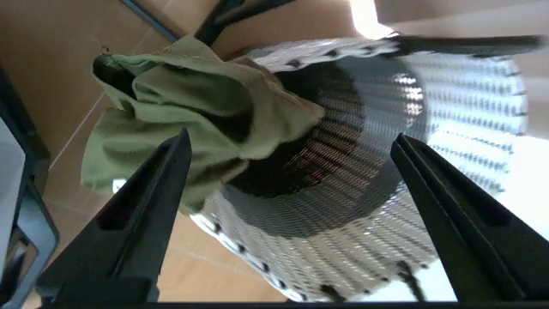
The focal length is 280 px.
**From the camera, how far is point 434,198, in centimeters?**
13.4

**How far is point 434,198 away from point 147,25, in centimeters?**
56.2

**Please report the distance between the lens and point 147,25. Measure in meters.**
0.516

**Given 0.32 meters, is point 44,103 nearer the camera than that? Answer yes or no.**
no

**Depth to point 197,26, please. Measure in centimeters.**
54.7

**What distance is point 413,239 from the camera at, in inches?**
18.2

